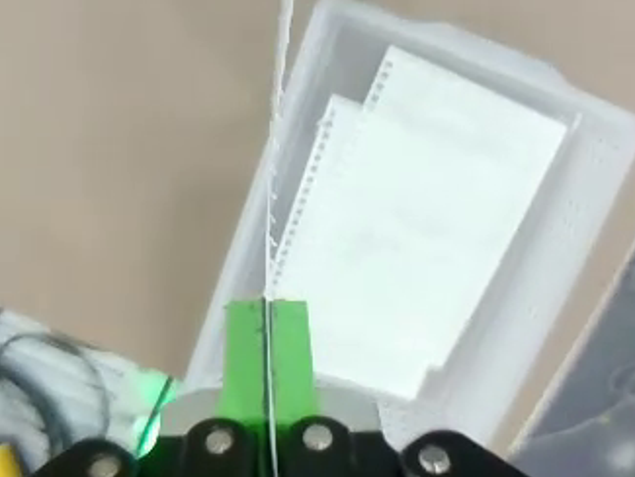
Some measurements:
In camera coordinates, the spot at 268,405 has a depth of 4.7 inches.
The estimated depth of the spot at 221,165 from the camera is 19.5 inches.
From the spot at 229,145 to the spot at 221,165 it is 0.6 inches.
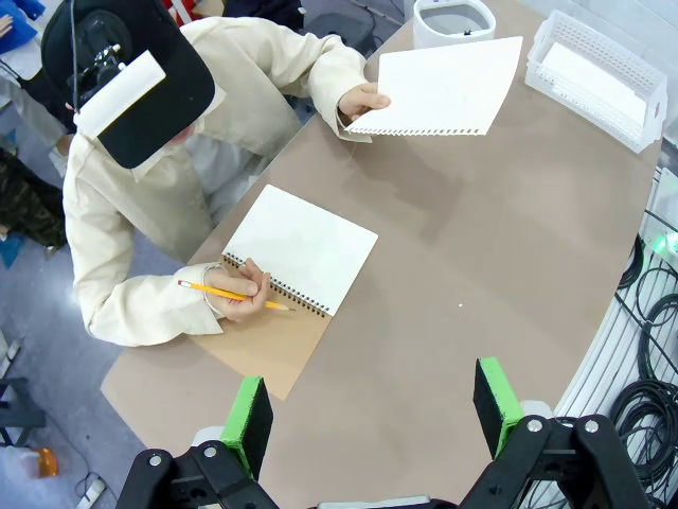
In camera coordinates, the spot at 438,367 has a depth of 19.9 inches.
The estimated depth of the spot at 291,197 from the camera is 24.0 inches.
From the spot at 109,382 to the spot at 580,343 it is 30.1 inches.
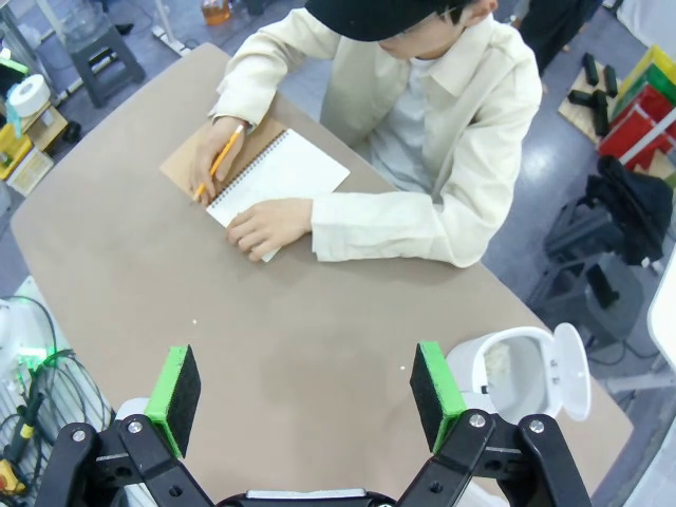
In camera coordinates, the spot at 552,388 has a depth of 16.8 inches.
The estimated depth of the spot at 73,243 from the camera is 23.3 inches.
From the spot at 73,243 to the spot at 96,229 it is 2.3 inches.
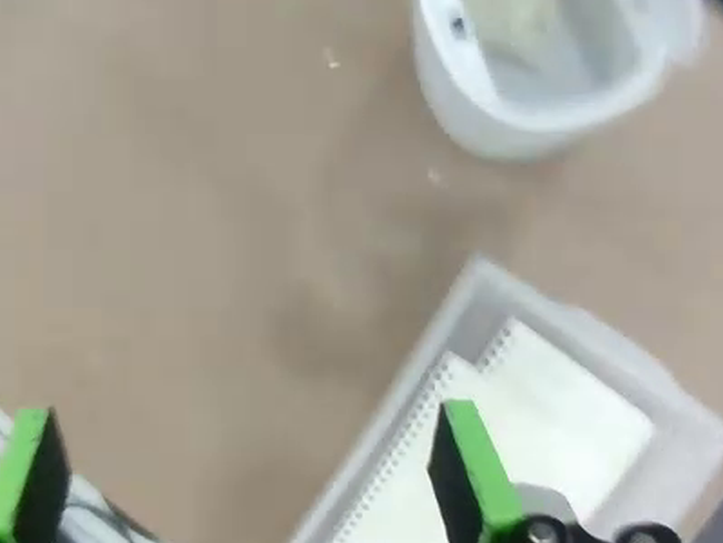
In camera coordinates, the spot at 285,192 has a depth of 18.5 inches.
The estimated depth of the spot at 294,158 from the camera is 18.4 inches.
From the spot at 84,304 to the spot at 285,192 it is 7.2 inches.
